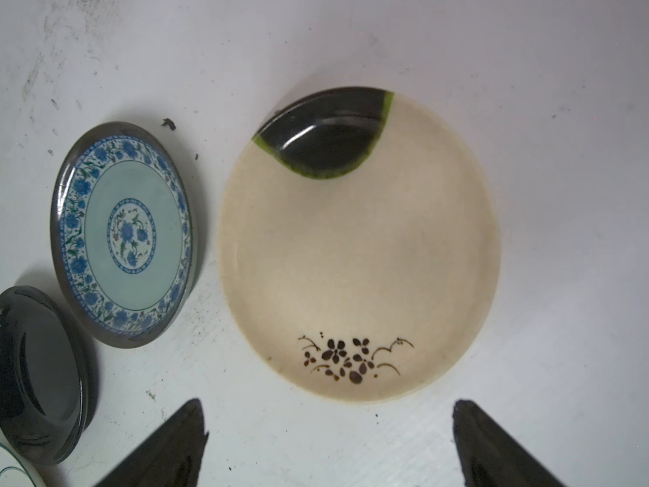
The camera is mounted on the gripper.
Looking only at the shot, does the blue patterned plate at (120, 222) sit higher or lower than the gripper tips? higher
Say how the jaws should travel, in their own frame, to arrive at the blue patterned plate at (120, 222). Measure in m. left 0.160 meters / up 0.001 meters / forward 0.153 meters
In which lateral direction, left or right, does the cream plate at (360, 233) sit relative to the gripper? right
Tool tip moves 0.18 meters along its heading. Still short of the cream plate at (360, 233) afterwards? no
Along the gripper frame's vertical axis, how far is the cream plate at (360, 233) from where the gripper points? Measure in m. up 0.021 meters
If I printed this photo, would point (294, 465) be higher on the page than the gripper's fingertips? no
